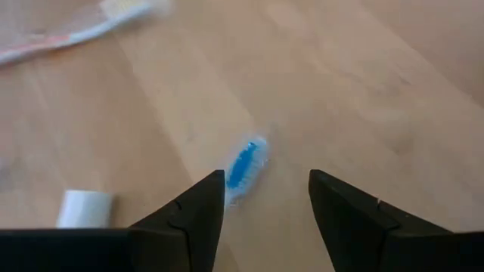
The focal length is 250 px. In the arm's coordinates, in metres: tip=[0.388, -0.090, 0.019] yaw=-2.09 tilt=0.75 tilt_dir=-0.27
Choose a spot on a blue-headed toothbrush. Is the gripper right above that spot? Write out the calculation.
Blue-headed toothbrush: at (242, 165)
Going straight down, the gripper lands at: (271, 184)
Error right in the picture: about -0.014 m
Error up in the picture: about 0.010 m
Picture right, in the arm's axes = (cos(yaw), sin(yaw)) = (cos(-2.09), sin(-2.09)) = (-0.496, -0.868)
Picture up, in the arm's axes = (-sin(yaw), cos(yaw)) = (0.868, -0.496)
Move = error right * picture right + error up * picture up = -0.014 * (-0.496, -0.868) + 0.010 * (0.868, -0.496) = (0.016, 0.007) m
Goal = tip + move = (0.388, -0.090) + (0.016, 0.007) = (0.404, -0.083) m
Distance to move = sqrt(0.016^2 + 0.007^2) = 0.017 m
Lined up (within 0.02 m)? 0.017 < 0.02, so yes
